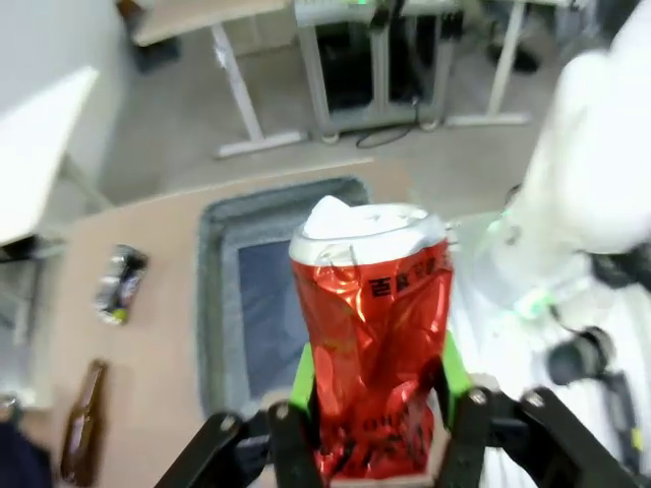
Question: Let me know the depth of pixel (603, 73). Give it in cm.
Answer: Estimated at 25 centimetres.

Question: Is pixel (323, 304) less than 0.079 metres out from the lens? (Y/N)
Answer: N

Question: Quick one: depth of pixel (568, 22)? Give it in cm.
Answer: It's about 156 centimetres away.

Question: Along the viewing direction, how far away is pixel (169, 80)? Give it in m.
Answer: Around 2.23 metres.

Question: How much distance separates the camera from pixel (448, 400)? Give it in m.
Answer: Pixel (448, 400) sits about 0.11 metres away.

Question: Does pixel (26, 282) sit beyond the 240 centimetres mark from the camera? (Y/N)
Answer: N

